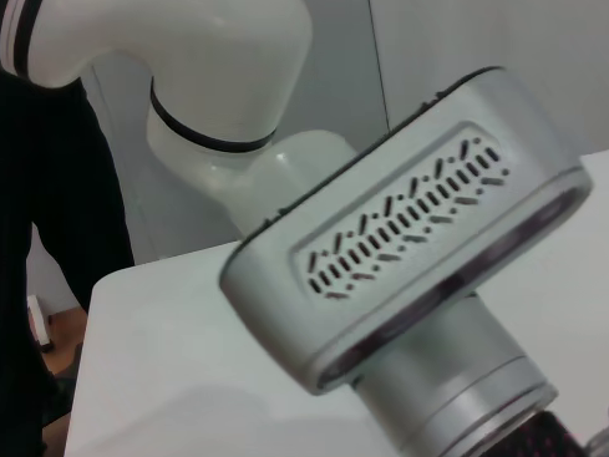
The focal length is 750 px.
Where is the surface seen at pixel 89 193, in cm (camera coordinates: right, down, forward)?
(-39.9, -6.4, 142.7)

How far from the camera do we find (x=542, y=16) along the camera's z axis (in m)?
1.156

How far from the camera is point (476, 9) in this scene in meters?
1.394

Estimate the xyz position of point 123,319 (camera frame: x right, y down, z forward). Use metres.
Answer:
(-0.153, 0.077, 0.646)

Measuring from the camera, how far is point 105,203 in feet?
4.790

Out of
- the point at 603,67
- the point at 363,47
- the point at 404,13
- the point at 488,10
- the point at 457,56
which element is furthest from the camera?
the point at 363,47

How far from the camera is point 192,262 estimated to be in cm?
72.7

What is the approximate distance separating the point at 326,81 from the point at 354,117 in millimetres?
133

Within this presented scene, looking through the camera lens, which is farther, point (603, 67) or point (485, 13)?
point (485, 13)

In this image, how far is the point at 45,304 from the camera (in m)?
2.283

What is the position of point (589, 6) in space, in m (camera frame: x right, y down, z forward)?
(0.383, -0.297, 1.019)

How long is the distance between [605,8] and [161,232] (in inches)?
56.38

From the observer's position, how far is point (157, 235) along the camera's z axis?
213.5 cm

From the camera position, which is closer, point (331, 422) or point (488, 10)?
point (331, 422)

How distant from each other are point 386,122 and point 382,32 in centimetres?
27.6

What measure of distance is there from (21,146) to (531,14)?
0.862 m

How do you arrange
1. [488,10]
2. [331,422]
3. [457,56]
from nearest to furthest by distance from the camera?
[331,422] → [488,10] → [457,56]

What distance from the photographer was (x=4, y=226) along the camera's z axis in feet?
4.398

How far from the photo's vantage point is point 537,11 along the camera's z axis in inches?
46.04

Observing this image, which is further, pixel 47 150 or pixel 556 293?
pixel 47 150

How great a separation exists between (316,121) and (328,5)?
0.312m

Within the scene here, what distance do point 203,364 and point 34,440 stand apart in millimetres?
1161

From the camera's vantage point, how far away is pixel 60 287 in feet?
7.455
